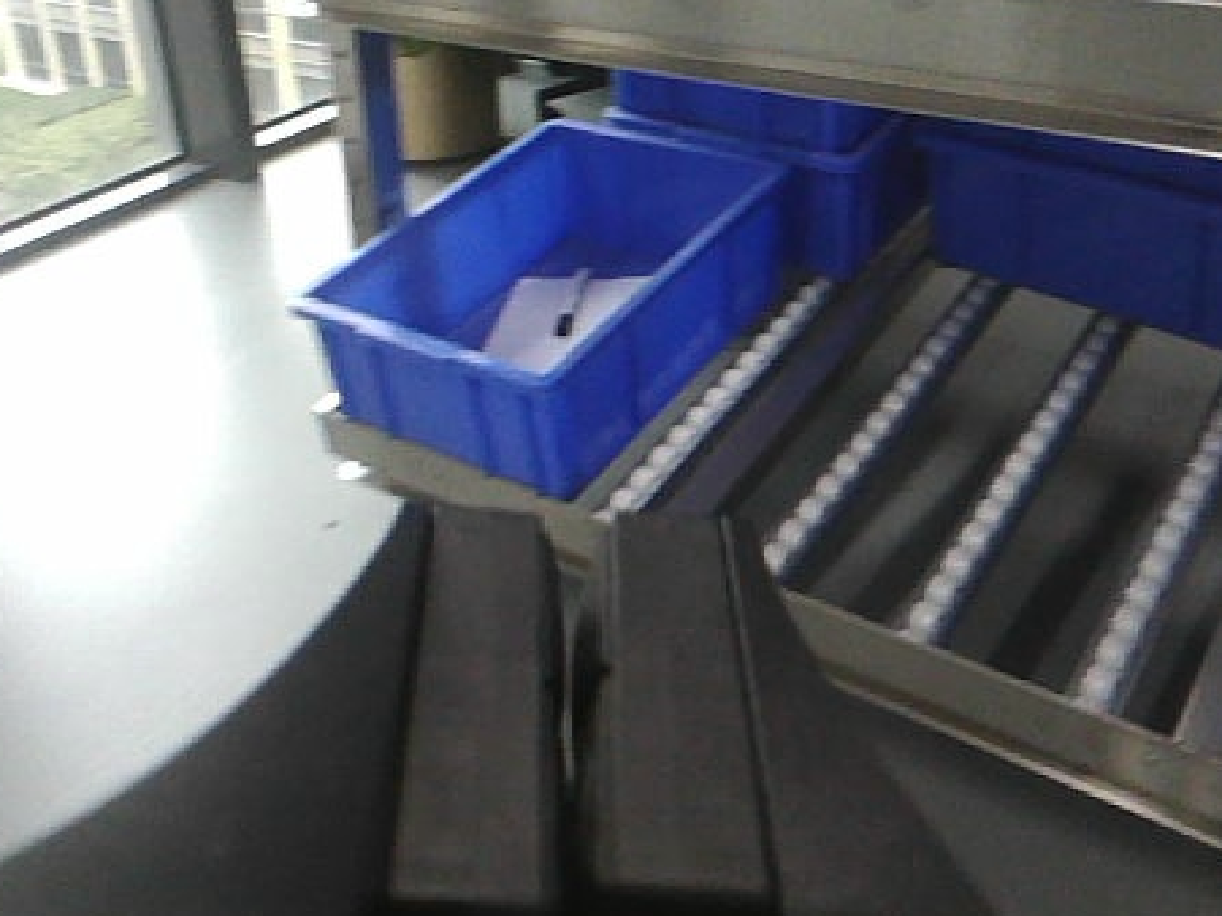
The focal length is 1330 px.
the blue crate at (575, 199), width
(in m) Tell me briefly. I'd say 0.51 meters.
